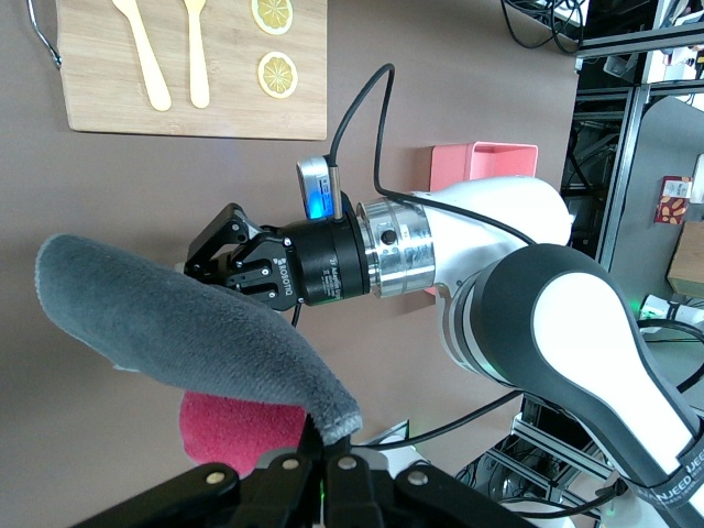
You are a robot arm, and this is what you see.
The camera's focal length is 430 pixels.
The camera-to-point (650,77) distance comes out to 152.9 cm.
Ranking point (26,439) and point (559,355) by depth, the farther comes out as point (26,439).
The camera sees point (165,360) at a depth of 16.0 cm.
